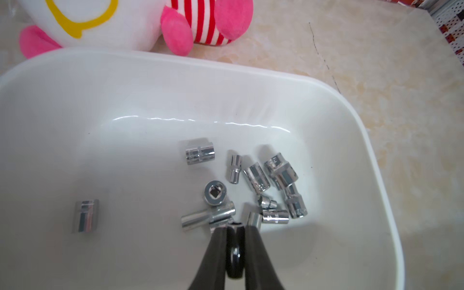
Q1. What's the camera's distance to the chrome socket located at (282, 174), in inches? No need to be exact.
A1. 6 in

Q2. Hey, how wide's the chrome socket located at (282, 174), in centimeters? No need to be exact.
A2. 2 cm

